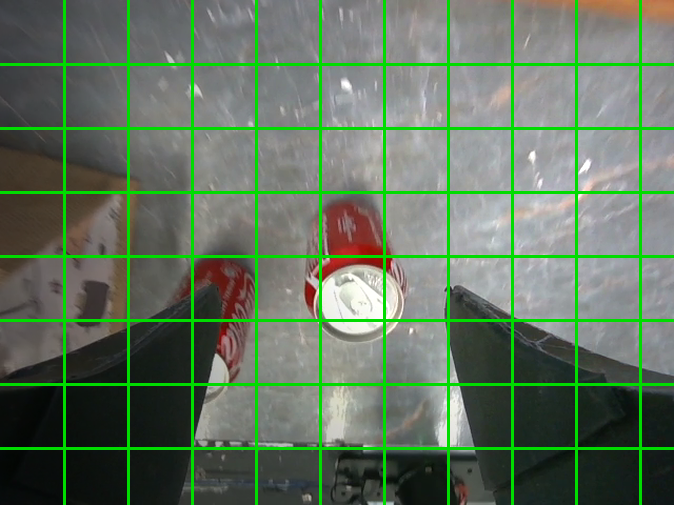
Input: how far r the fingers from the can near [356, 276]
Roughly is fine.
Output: around 90 mm
